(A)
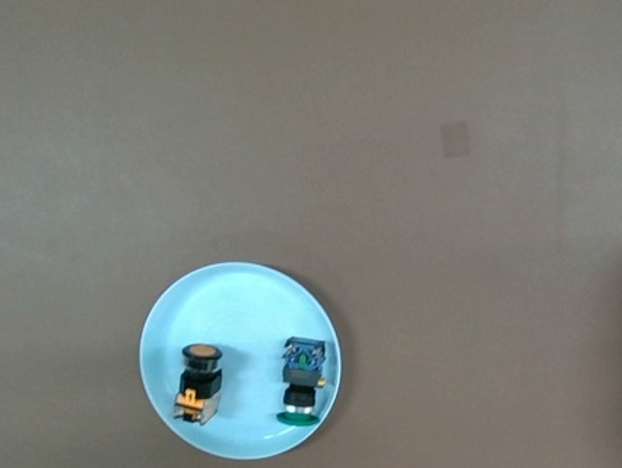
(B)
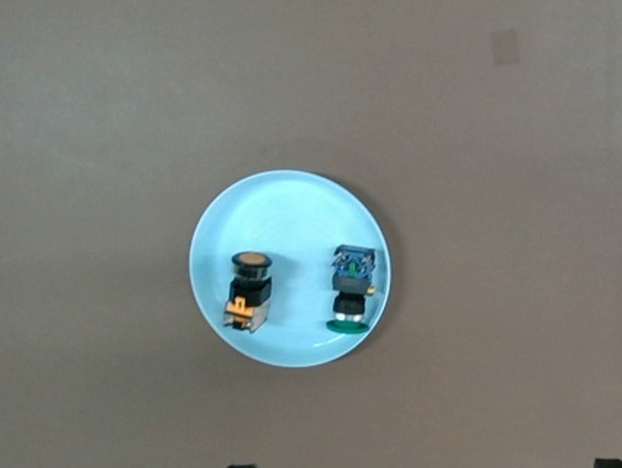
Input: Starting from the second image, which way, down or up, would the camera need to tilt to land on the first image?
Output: up
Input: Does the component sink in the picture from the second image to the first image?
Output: yes
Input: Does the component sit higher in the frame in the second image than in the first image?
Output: yes
